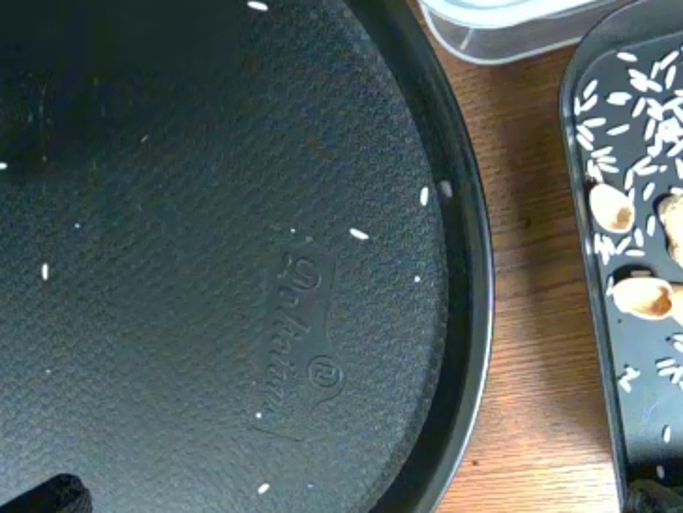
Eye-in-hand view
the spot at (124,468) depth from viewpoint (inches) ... 11.2
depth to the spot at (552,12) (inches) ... 7.7
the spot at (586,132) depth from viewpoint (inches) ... 8.1
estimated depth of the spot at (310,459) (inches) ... 10.2
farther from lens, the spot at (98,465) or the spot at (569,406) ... spot at (98,465)
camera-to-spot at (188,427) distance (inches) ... 10.6
